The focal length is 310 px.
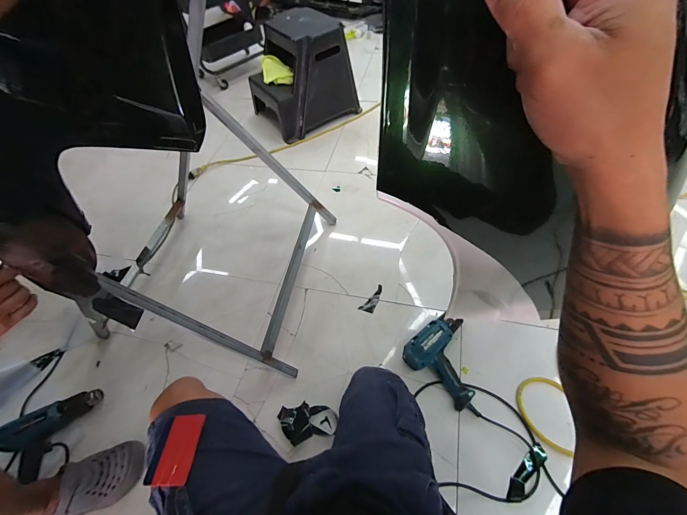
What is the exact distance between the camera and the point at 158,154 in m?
1.64

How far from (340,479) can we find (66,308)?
1158 mm

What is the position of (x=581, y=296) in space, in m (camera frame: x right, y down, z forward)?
(0.154, 0.026, 0.204)

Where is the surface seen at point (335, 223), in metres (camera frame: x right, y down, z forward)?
(-0.032, -0.132, 1.224)

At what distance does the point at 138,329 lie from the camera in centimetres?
105.1

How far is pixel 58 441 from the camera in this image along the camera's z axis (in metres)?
0.82

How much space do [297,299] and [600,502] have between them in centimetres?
89.3

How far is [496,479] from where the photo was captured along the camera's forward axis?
711 mm

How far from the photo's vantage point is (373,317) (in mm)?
980

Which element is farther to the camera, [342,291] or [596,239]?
[342,291]

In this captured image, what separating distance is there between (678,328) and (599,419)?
8.7 centimetres

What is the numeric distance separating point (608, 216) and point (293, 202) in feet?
3.95

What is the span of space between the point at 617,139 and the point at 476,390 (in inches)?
32.47

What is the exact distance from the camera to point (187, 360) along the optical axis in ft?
3.15

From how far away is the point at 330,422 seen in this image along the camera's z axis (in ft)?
2.68

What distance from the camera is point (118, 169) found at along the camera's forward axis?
1489 mm

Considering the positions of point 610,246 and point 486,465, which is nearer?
point 610,246

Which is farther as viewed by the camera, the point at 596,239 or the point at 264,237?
the point at 264,237

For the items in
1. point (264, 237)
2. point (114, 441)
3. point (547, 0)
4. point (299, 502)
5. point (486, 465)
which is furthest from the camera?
point (264, 237)

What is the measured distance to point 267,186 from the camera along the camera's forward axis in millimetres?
1429

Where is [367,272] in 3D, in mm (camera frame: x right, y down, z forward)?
(80, 51, 1072)

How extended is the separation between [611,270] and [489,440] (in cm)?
74.7

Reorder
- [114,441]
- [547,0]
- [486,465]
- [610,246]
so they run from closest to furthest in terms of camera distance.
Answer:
[547,0] < [610,246] < [486,465] < [114,441]
